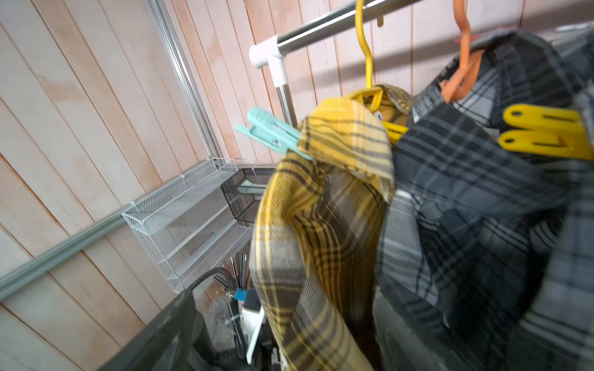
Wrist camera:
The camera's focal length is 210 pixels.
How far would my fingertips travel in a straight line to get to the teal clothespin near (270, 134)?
11.3 centimetres

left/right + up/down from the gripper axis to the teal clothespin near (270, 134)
left 1.4 centimetres / up 4.6 centimetres

